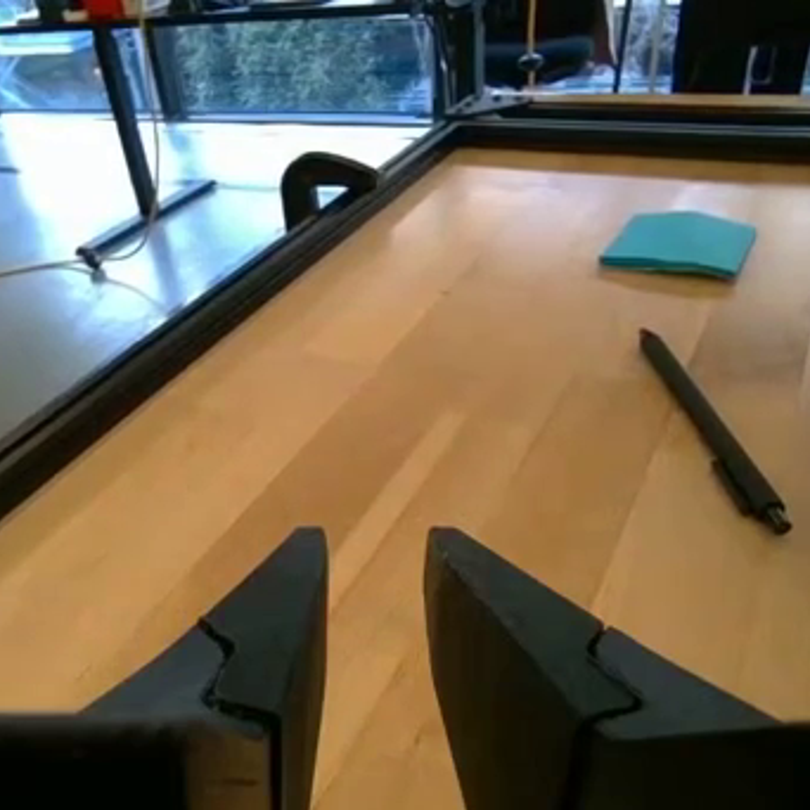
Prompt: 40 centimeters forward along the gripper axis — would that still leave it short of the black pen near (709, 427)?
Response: No

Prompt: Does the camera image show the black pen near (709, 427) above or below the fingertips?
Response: In the camera image, the black pen near (709, 427) is above the fingertips.

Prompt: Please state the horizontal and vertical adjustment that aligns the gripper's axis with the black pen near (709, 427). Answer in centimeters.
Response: To line the gripper up with the black pen near (709, 427) in its own frame, it should move 15.9 centimeters right and 5.2 centimeters down.

